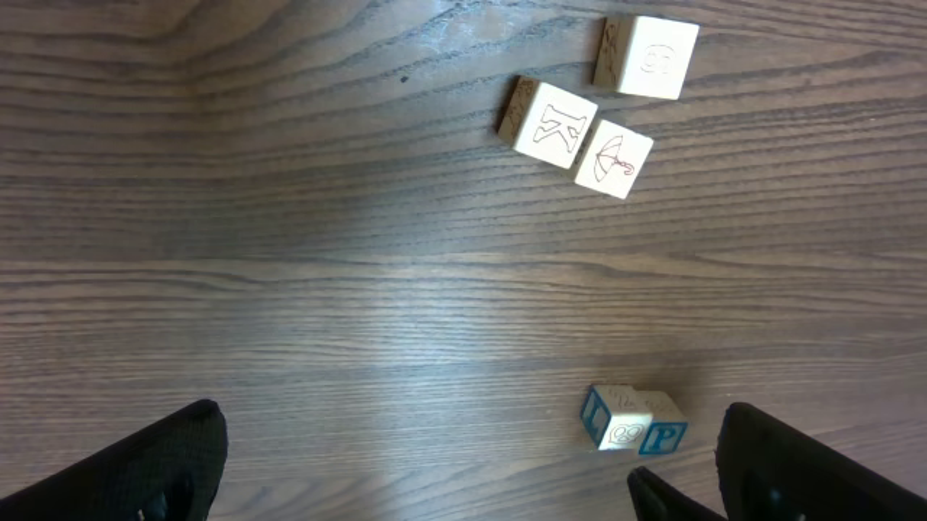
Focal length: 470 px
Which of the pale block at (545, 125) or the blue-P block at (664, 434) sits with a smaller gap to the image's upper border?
The pale block.

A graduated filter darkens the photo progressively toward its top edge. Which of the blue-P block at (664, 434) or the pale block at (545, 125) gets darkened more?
The pale block.

